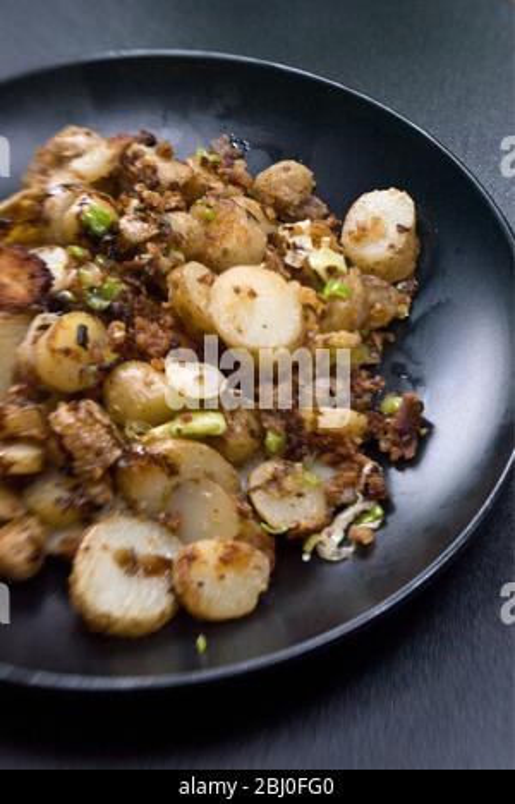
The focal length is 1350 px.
Estimate the sliced potato at (126, 578)'s real width, not how big it looks in the image.
Answer: Around 40 mm across.
With the gripper opened to 20 mm, will the chopped spring onion at (193, 426) fit between the fingers? (Y/N)
Answer: Y.
In this picture, how far from the camera is the sliced potato at (126, 578)?
Answer: Roughly 452 mm.
Tell me the distance from the viewpoint to the chopped spring onion at (193, 426).
Answer: The depth is 482 mm.
